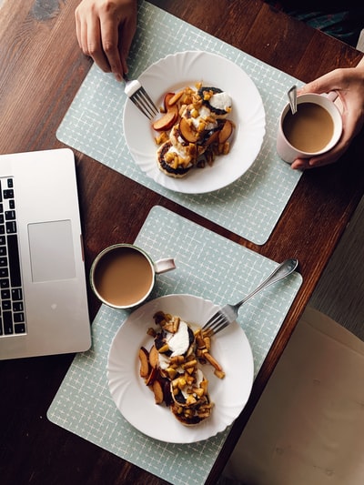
- Which thing is bigger actually, the silver fork at (233, 309) or the fork handle at (273, 278)?
- the silver fork
- Which thing is bigger actually, the dessert on plate at (179, 368) or the sliced peach at (144, 362)?
- the dessert on plate
- What's the distance from my viewpoint to the fork handle at (273, 278)? Round it. Say it as you would aloud.
- one hundred thirty-five centimetres
- width check, the ceramic mug at (126, 275) vs 20 centimetres: is it wider
- nope
